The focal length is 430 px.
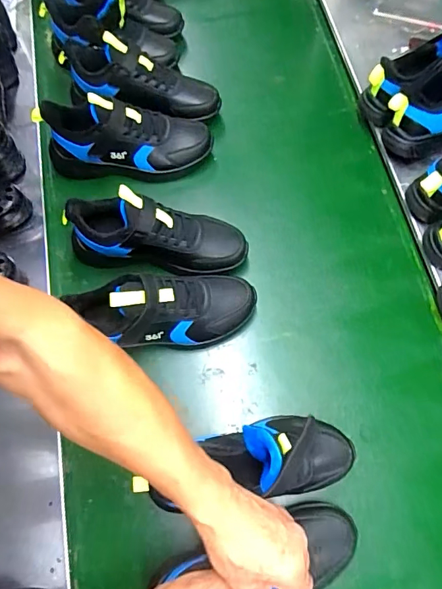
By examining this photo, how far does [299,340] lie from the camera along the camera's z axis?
2.097ft

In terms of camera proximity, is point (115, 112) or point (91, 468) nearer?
point (91, 468)

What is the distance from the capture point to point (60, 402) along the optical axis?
12.12 inches

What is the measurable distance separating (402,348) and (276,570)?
0.382 m

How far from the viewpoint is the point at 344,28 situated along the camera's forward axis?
0.847 m

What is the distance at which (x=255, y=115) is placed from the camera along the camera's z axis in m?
0.799

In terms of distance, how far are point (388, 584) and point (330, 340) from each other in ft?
1.027

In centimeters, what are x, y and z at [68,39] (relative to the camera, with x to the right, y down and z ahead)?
(-29.2, -48.5, 81.1)

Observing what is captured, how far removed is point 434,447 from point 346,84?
638 mm

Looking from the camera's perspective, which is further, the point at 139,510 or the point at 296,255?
the point at 296,255

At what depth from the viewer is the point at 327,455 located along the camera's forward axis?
54.2 cm

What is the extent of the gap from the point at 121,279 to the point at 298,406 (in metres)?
0.305

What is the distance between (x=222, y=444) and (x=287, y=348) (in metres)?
0.185

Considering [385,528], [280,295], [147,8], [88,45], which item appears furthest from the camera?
[147,8]

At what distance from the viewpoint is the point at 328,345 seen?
2.083ft

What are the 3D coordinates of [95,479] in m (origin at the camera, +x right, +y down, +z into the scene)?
(-0.169, 0.251, 0.570)

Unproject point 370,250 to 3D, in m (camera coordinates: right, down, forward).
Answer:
(0.237, -0.069, 0.681)

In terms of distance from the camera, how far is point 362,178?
0.746 meters

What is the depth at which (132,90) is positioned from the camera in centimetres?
71.7

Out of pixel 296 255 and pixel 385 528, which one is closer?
pixel 385 528

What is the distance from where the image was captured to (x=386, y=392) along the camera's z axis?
611 mm

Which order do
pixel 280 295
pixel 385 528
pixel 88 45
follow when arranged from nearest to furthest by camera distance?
pixel 385 528
pixel 280 295
pixel 88 45
